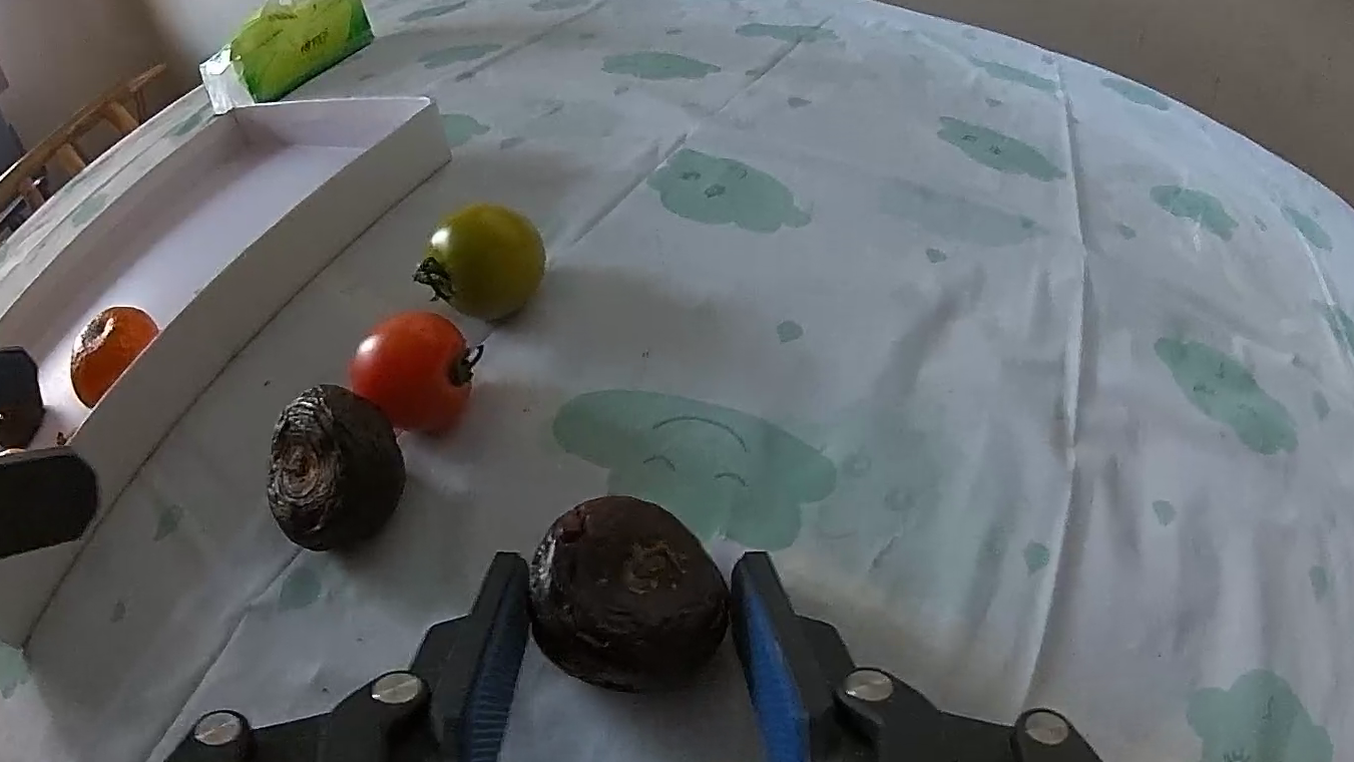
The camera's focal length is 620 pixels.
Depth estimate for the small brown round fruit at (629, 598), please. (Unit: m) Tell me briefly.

The z-distance from the camera to the small brown round fruit at (629, 598) is 0.102 meters.

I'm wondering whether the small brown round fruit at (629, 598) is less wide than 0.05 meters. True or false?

True.

